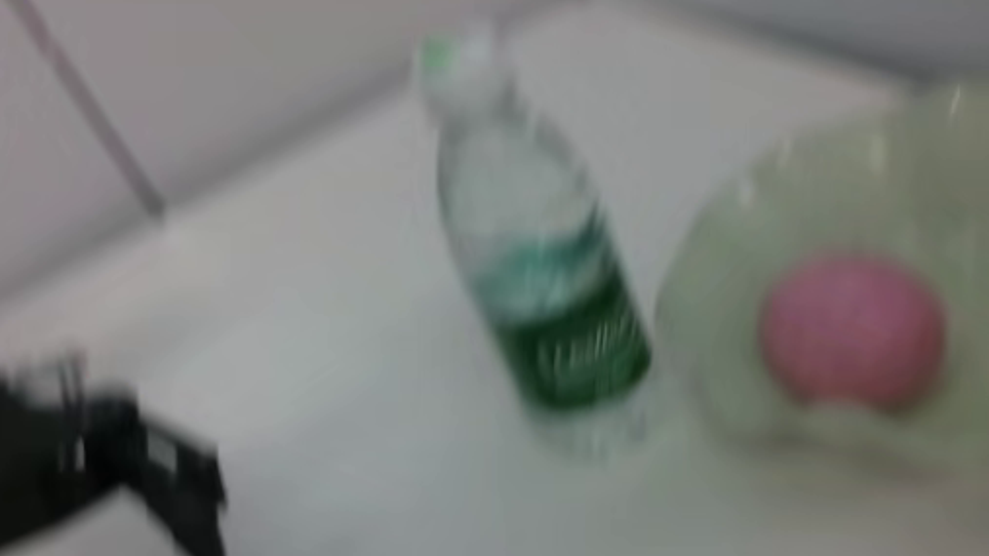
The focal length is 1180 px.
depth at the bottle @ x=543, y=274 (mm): 420
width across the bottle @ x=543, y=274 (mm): 57
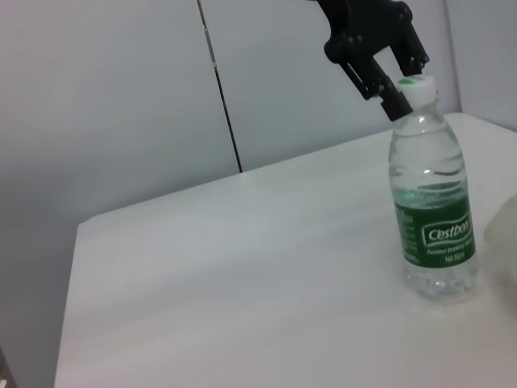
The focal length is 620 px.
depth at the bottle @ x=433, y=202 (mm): 481
